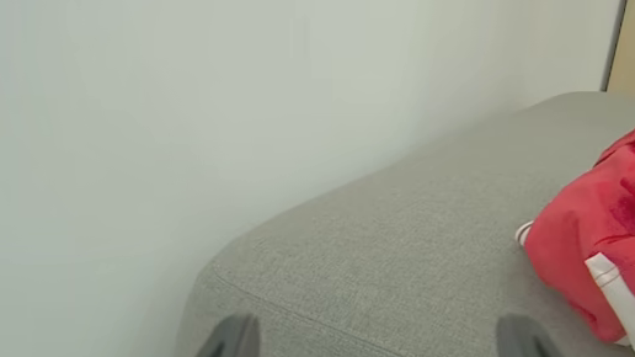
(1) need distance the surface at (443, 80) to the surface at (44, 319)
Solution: 69.5 centimetres
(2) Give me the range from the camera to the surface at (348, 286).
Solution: 45.1 centimetres
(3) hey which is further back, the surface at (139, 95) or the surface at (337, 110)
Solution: the surface at (337, 110)
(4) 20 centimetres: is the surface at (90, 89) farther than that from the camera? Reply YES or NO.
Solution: YES
